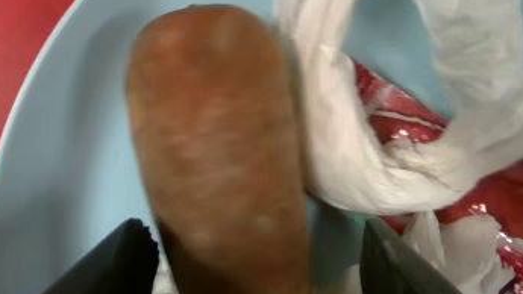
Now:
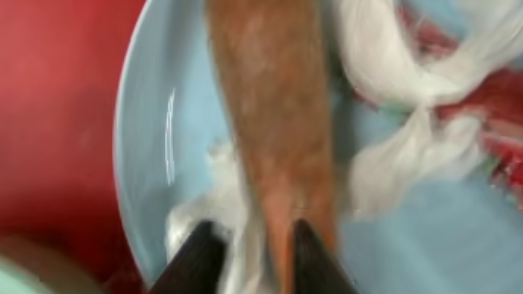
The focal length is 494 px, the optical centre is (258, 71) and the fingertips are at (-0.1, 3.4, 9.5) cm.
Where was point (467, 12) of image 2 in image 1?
[457, 83]
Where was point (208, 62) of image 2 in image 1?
[135, 166]
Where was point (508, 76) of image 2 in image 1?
[517, 164]
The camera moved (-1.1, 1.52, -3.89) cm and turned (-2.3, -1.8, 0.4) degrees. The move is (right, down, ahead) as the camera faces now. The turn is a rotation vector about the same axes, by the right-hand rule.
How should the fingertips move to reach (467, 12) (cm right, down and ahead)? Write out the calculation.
In image 1: (457, 83)
Lens distortion: small
With the camera's turn undone = (457, 83) rotated by (2.3, 1.8, -0.4) degrees = (475, 62)
Shift in y = 62 - 12 = 50 px
Pixels from centre = 62 - 71 = -9 px
Depth = (focal length × move down - pixels from centre × move ahead) / shift = (494 × 1.52 - (-9) × (-3.89)) / 50 = (750.88 - 35.01) / 50 = 715.87 / 50 = 14.3 cm
Right of the camera = (x - centre x) × depth / focal length = (467 - 258) × 14.3 / 494 = 6.1 cm
Down from the camera = (y - centre y) × depth / focal length = (12 - 71) × 14.3 / 494 = -1.7 cm
From the fingertips = (right, down, depth) - fingertips = (6.1, -1.7, 14.3) - (-0.1, 3.4, 9.5) = (6.2, -5.1, 4.8) cm
Between the fingers? no
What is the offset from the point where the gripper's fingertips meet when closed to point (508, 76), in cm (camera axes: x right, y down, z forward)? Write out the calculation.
In image 1: (517, 164)
Lens distortion: small
With the camera's turn undone = (517, 164) rotated by (2.3, 1.8, -0.4) degrees = (536, 143)
Shift in y = 143 - 76 = 67 px
Pixels from centre = 143 - 71 = 72 px
Depth = (focal length × move down - pixels from centre × move ahead) / shift = (494 × 1.52 - 72 × (-3.89)) / 67 = (750.88 - (-280.08)) / 67 = 1030.96 / 67 = 15.4 cm
Right of the camera = (x - centre x) × depth / focal length = (508 - 258) × 15.4 / 494 = 7.8 cm
Down from the camera = (y - centre y) × depth / focal length = (76 - 71) × 15.4 / 494 = 0.2 cm
From the fingertips = (right, down, depth) - fingertips = (7.8, 0.2, 15.4) - (-0.1, 3.4, 9.5) = (7.9, -3.2, 5.9) cm
Between the fingers? no
